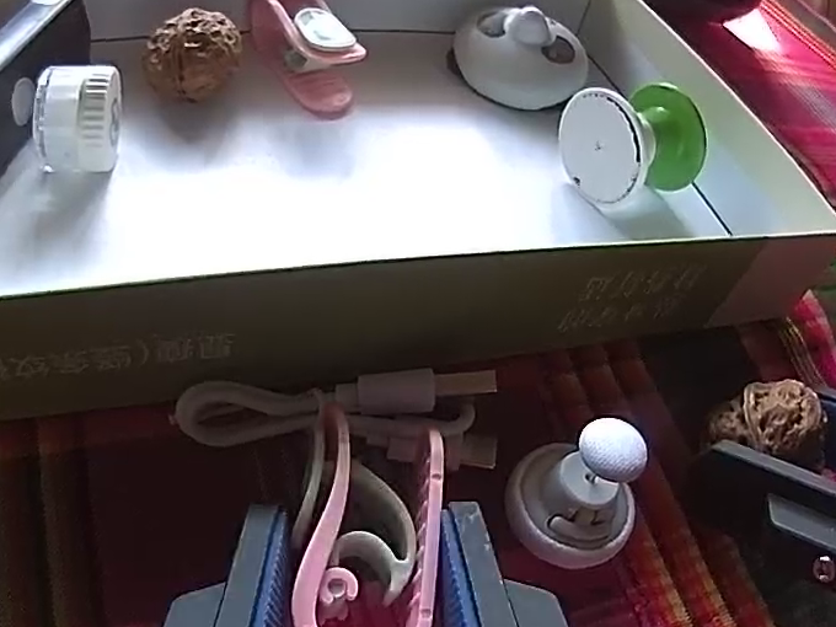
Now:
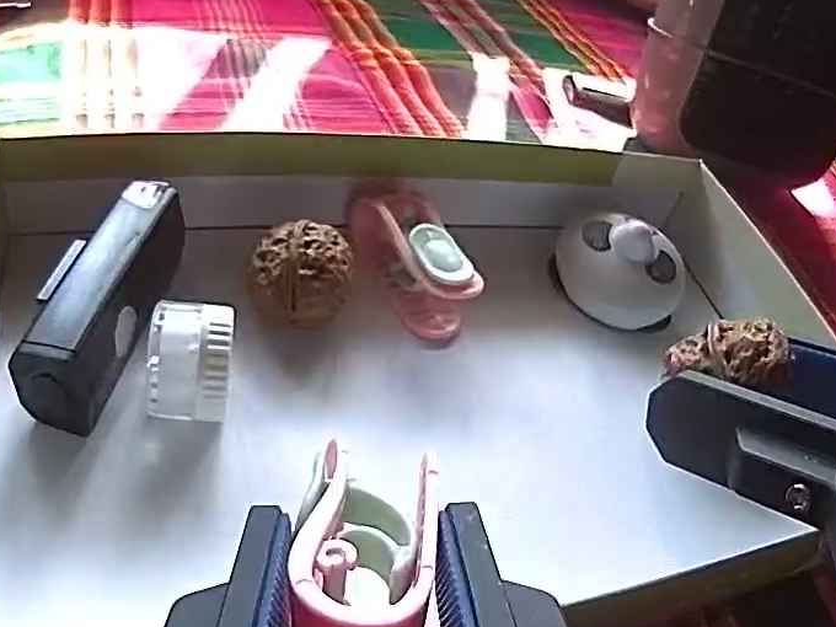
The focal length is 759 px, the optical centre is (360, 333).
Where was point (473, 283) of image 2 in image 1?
[353, 50]
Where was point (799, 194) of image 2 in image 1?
[733, 27]
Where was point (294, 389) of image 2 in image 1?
[183, 149]
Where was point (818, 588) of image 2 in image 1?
[743, 341]
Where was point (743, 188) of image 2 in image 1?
[672, 18]
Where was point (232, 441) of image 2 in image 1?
[120, 187]
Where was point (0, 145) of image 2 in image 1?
out of view
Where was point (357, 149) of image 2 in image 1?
out of view
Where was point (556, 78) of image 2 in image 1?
out of view
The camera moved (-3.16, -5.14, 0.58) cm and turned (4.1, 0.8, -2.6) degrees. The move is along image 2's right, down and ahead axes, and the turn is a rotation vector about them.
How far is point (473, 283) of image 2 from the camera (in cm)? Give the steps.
Match in image 1: (353, 50)
Lens distortion: too large to triangulate
Depth ≈ 20.3 cm
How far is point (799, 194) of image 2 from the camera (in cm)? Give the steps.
Match in image 1: (733, 27)
Lens distortion: too large to triangulate
Depth ≈ 34.5 cm
